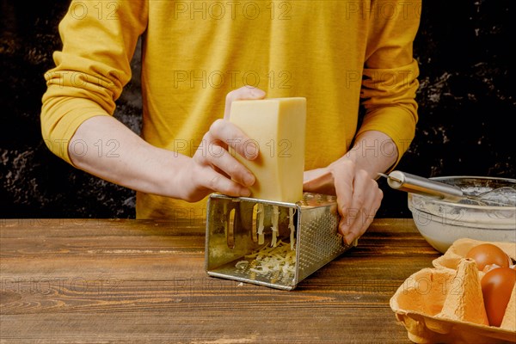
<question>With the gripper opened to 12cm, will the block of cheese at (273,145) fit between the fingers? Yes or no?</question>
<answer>Yes</answer>
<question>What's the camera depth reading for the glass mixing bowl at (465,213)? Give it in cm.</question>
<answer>91.2</answer>
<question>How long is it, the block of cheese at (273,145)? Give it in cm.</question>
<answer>11.2</answer>
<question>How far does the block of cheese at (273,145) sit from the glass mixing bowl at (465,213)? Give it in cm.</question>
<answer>26.7</answer>
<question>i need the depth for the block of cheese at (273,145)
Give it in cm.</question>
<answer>80.8</answer>
